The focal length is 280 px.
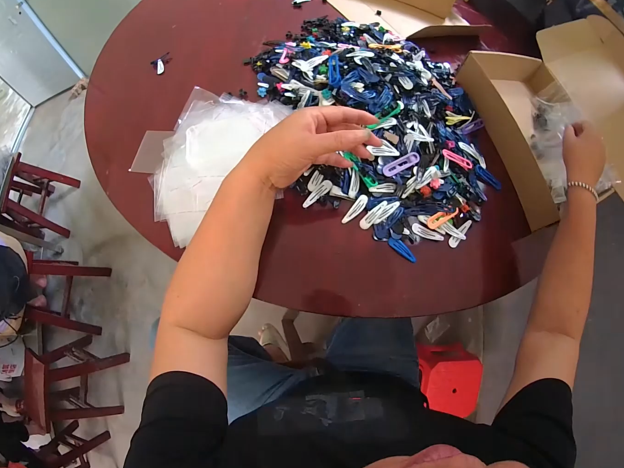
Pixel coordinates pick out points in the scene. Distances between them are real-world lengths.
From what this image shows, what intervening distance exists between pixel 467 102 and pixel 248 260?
457mm

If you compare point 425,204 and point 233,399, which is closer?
point 425,204

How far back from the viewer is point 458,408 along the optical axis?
32.44 inches

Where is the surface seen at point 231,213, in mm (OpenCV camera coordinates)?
(-82, -21, 280)

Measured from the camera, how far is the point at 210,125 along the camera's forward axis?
1.278 feet

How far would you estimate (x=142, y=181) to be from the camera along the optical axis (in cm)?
37.7

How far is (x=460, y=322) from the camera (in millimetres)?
1138

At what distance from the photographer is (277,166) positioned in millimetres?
272

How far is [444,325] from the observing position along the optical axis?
113.0 centimetres

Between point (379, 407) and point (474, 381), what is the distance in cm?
88.3

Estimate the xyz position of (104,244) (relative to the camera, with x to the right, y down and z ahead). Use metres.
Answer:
(-1.102, 0.050, 1.217)

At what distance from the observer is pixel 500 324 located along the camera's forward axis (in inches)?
37.33

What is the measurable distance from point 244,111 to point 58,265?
128.1 centimetres

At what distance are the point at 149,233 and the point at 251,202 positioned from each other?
186 millimetres

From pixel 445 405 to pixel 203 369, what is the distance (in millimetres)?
975

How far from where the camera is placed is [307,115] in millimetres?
274

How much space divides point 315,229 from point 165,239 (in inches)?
8.10

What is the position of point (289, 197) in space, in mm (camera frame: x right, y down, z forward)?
(-29, -48, 375)

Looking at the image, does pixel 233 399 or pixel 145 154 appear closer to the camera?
pixel 145 154

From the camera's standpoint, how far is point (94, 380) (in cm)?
96.3
